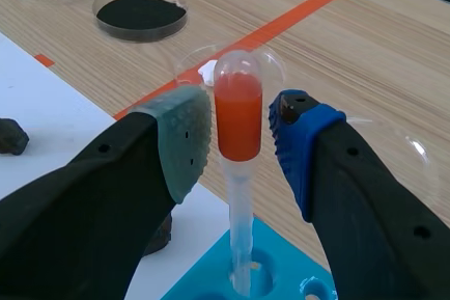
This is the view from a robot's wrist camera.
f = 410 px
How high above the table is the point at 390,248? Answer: 0.164 metres
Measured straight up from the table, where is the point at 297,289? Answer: 0.071 metres
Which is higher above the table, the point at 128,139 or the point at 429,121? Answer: the point at 128,139
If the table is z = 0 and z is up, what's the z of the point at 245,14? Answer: 0.000 metres
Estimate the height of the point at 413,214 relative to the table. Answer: 0.163 metres
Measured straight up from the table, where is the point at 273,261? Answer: 0.071 metres
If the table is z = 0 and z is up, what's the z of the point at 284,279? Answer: 0.071 metres
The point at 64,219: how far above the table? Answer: 0.156 metres
